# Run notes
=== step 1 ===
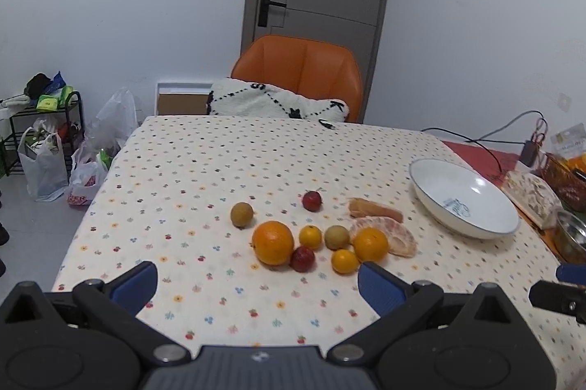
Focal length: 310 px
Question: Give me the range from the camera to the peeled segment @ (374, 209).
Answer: 34.8 centimetres

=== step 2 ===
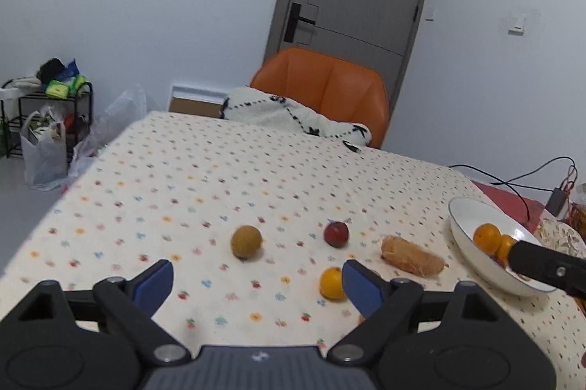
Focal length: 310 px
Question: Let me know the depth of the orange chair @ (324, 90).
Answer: 101.4 centimetres

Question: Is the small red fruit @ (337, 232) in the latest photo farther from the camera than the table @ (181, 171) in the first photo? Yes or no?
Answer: no

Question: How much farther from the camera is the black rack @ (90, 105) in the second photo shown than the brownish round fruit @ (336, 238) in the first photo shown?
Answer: 131.5 centimetres

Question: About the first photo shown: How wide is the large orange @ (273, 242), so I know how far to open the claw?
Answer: 4.1 centimetres

